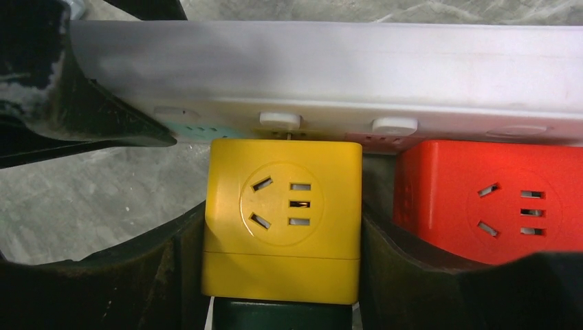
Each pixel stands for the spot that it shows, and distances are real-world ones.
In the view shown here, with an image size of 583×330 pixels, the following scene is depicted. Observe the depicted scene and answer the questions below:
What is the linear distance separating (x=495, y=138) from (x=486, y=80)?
29 mm

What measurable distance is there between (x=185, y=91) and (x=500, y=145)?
0.110 m

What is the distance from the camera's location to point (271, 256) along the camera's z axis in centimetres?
10.7

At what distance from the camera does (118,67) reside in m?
0.100

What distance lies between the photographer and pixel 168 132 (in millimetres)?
140

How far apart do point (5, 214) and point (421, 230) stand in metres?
0.313

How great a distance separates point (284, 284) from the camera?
106 millimetres

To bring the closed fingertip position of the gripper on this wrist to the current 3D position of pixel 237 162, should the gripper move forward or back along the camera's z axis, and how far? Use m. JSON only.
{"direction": "back", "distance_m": 0.037}

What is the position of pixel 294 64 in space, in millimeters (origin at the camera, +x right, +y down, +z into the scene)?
(-1, -31, 94)

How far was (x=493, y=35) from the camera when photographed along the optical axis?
0.297 feet

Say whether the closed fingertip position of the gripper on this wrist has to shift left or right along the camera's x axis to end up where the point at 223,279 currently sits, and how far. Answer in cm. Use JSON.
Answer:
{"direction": "left", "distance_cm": 2.1}

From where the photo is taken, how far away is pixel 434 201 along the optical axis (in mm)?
105

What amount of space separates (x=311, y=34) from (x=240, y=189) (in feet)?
0.194

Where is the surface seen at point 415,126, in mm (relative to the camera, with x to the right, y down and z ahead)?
(39, -12, 97)

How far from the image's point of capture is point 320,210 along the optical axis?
0.354 ft

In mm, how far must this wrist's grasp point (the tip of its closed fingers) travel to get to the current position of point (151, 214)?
119

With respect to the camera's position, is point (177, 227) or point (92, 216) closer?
point (177, 227)

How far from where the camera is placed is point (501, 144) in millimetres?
104

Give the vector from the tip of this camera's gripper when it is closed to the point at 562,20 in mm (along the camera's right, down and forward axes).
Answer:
(148, -95, 9)

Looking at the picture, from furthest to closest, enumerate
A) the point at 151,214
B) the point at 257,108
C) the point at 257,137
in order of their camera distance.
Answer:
the point at 151,214, the point at 257,137, the point at 257,108

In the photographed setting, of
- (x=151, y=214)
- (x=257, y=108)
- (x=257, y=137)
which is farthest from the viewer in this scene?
(x=151, y=214)

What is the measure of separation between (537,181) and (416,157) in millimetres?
40

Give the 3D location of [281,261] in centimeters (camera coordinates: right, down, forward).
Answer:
(-0.5, 3.5, 10.7)

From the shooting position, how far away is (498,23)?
0.539 feet

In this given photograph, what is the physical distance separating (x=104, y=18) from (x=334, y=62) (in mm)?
211

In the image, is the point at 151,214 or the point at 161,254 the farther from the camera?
the point at 151,214
